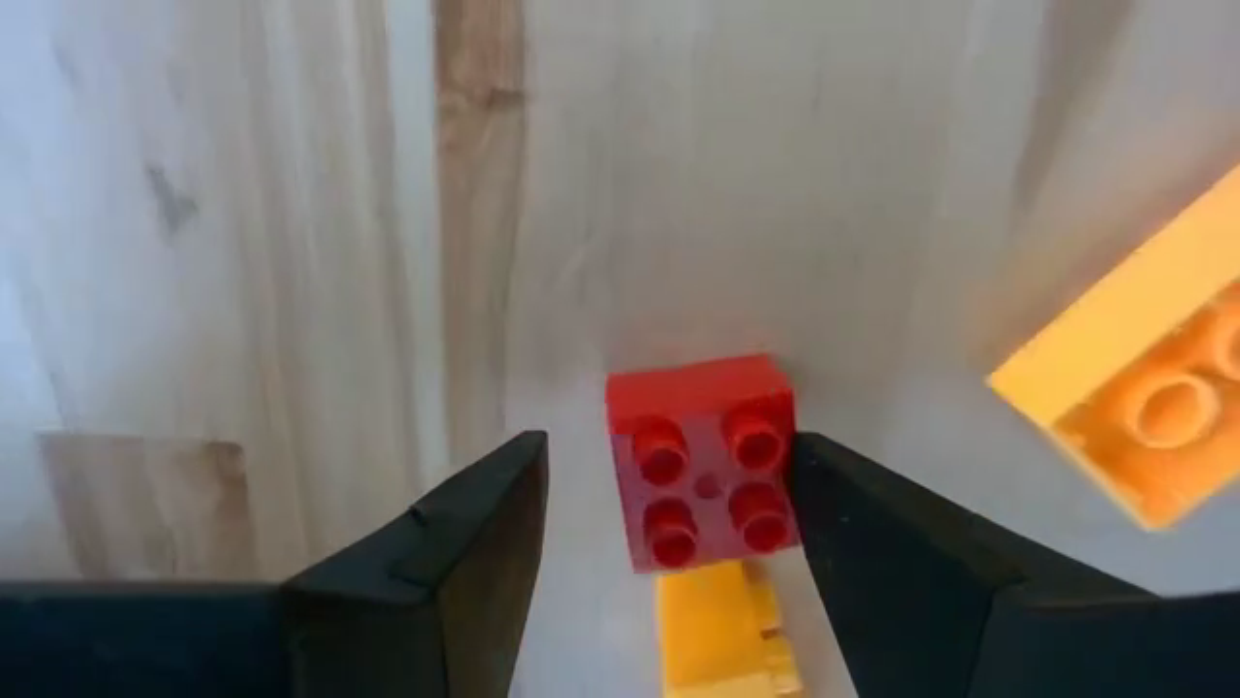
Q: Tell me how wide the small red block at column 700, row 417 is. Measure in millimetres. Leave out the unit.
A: 29
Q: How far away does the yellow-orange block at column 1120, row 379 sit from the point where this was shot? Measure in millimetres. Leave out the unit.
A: 101
